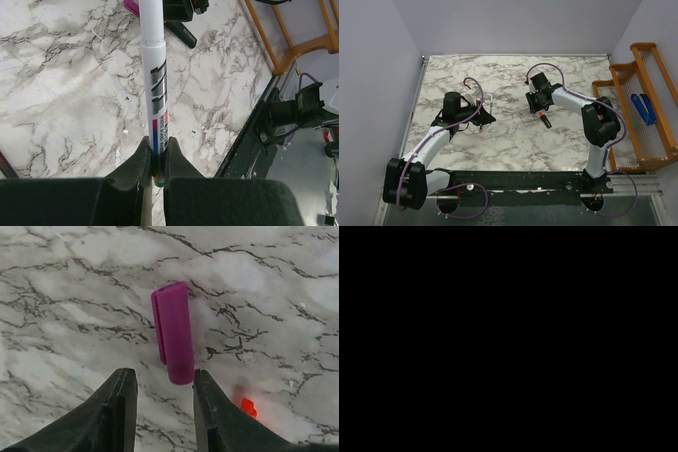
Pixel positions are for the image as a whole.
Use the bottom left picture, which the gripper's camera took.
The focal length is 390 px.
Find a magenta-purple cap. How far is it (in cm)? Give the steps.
Location: (173, 332)
Endpoints: (156, 335), (190, 332)
Apparent span = √((190 − 156)² + (335 − 332)²) = 34 px
Real span ≈ 1.4 cm
Depth = focal length × real span ÷ apparent span = 390 × 1.4 ÷ 34 = 16.1 cm
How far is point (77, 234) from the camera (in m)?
0.148
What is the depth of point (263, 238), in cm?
14.2
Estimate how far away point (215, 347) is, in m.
0.161
